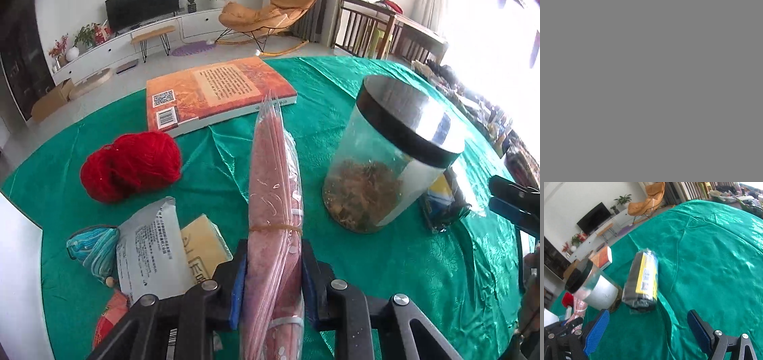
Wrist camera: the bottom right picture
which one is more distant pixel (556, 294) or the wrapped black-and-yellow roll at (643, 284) Pixel (556, 294) is further.
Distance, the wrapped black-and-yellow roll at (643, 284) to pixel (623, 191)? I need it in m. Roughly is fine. Just about 2.93 metres.
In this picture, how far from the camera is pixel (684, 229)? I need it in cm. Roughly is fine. Its depth is about 30 centimetres.
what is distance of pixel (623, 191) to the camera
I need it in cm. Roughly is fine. Estimated at 209 centimetres.
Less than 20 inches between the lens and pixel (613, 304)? Yes.
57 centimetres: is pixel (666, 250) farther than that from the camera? No.
